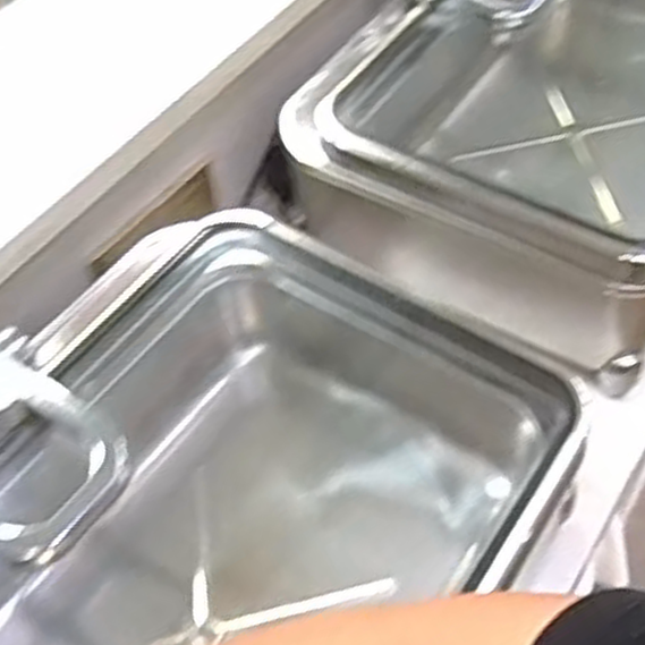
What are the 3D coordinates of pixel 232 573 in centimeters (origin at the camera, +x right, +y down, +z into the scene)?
(-7.0, 19.8, 70.2)

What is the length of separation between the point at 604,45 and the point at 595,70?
3.2 centimetres

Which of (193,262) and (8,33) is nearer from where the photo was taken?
(193,262)

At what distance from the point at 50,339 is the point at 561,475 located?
39.9 centimetres

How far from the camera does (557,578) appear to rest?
0.731m

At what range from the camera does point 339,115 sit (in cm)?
84.6

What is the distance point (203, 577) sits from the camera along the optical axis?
0.712 metres

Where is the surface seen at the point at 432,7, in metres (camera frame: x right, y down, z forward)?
(0.117, -0.329, 0.942)

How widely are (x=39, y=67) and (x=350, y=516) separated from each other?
24.29 inches

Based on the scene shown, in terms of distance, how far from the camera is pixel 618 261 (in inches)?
28.68

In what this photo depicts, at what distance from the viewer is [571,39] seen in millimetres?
1130

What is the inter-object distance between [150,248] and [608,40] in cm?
68.8

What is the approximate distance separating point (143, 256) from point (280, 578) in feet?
0.928

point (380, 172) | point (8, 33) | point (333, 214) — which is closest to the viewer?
point (380, 172)

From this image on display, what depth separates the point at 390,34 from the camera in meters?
0.937

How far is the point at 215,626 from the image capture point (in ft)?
2.230

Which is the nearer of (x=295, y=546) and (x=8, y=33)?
(x=295, y=546)

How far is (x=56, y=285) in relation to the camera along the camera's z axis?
2.696 ft

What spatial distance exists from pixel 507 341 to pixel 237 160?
341 mm

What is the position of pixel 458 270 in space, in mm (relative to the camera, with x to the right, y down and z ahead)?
(138, -52, 891)

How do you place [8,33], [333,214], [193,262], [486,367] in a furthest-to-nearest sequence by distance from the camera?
1. [8,33]
2. [333,214]
3. [193,262]
4. [486,367]

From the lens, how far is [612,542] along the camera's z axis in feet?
4.112

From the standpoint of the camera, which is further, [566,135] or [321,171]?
[566,135]
